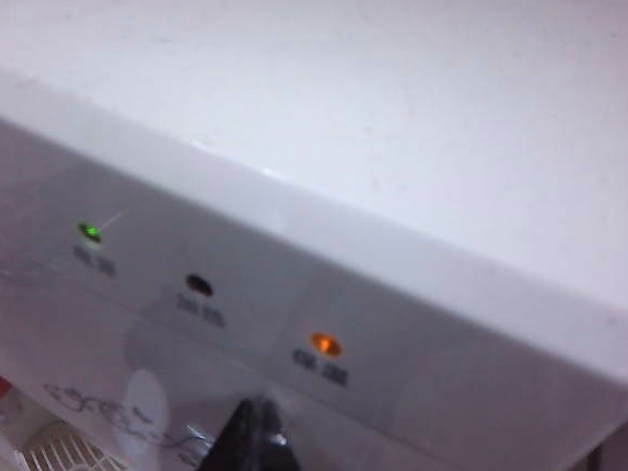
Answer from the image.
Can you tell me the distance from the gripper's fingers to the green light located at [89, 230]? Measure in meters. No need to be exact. ~0.04 m
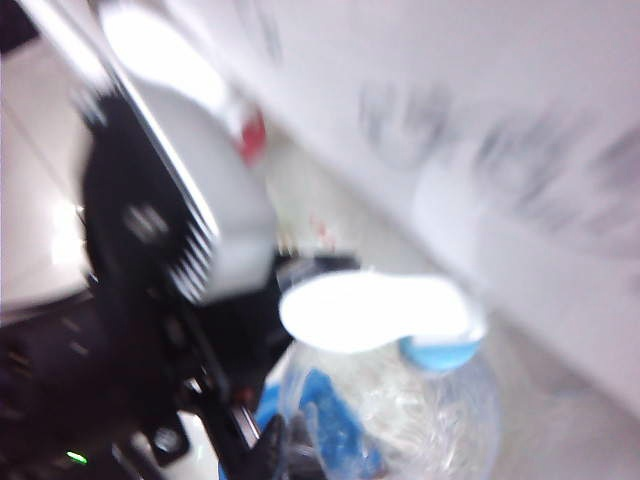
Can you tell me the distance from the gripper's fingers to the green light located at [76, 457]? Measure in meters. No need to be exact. ~0.10 m
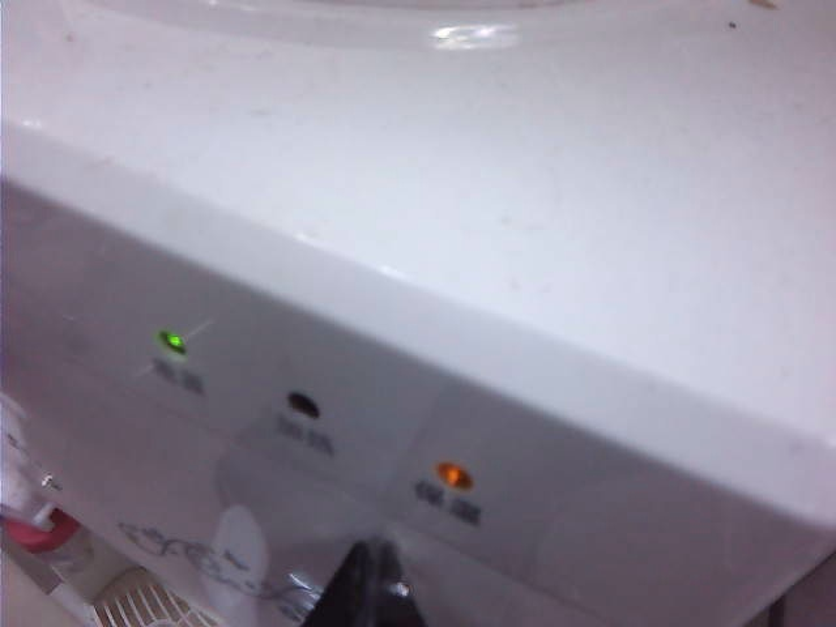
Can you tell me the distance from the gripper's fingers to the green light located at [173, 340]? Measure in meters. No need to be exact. ~0.04 m
